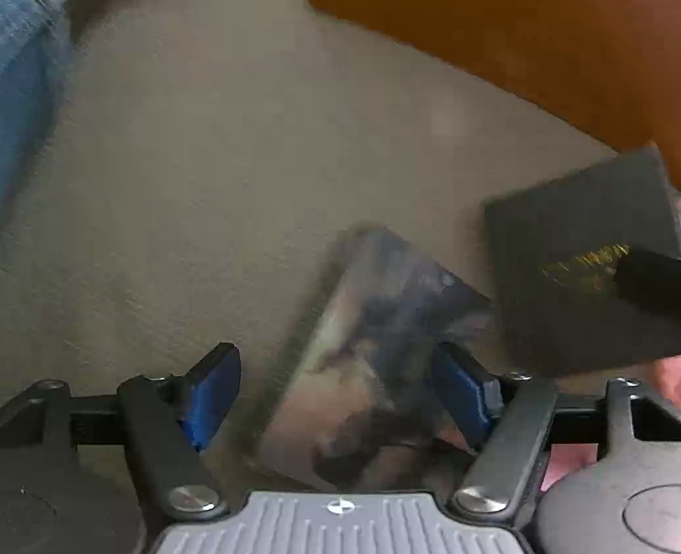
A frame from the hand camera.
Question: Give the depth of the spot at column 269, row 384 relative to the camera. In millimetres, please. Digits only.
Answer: 158

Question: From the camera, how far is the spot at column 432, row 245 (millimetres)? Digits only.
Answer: 185

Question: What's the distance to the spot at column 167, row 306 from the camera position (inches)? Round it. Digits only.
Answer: 6

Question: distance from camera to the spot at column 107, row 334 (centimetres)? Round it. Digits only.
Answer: 14

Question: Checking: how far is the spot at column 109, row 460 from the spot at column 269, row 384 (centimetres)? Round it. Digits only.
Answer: 6

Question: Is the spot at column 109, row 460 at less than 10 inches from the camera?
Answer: yes

